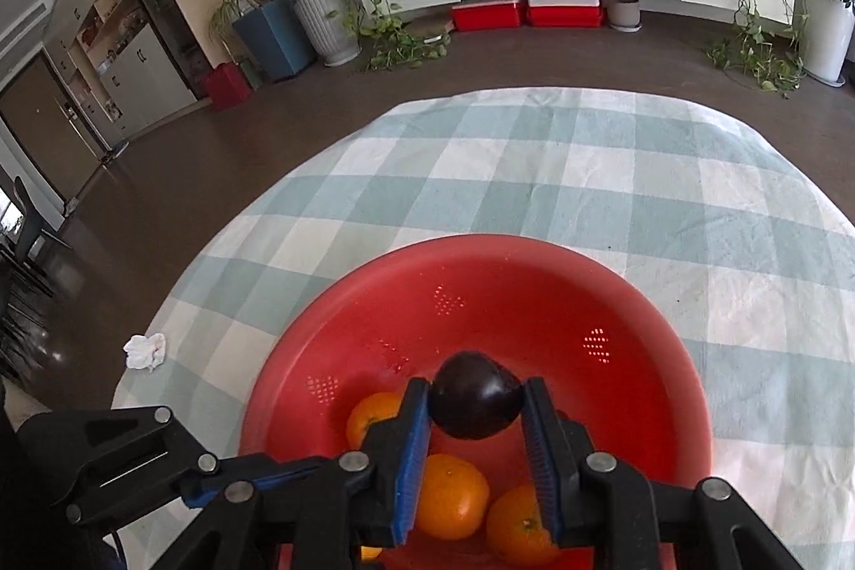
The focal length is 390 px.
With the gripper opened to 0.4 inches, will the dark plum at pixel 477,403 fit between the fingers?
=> nope
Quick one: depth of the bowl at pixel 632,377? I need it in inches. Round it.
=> 6 inches
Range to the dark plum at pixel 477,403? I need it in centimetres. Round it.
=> 11 centimetres
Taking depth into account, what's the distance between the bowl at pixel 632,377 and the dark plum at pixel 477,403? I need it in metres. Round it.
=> 0.08 metres
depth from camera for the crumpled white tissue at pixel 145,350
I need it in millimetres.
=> 251 millimetres
